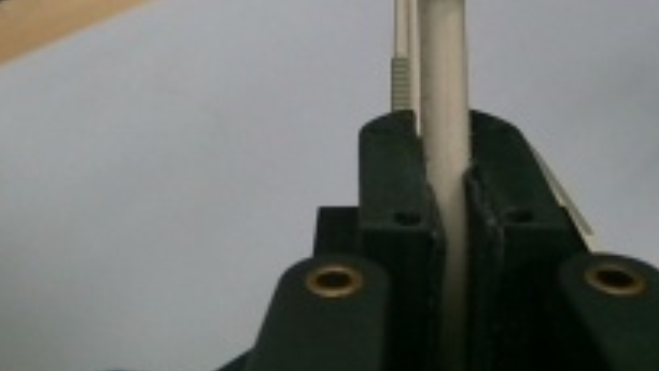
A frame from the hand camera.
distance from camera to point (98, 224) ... 413 millimeters
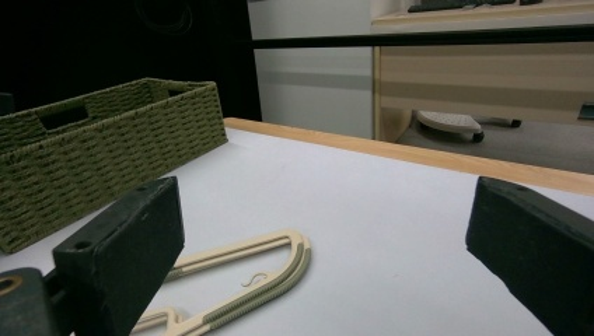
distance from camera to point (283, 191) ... 440 millimeters
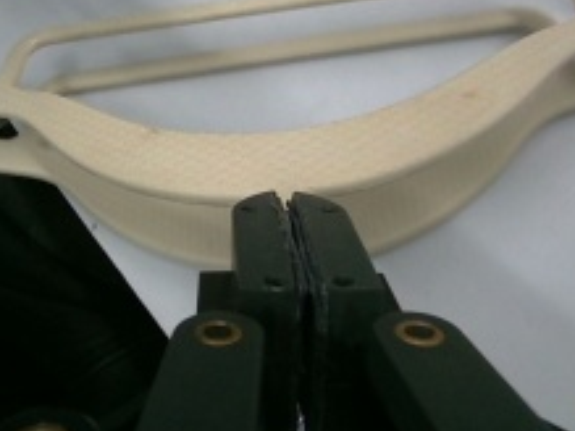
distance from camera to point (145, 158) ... 103 millimeters
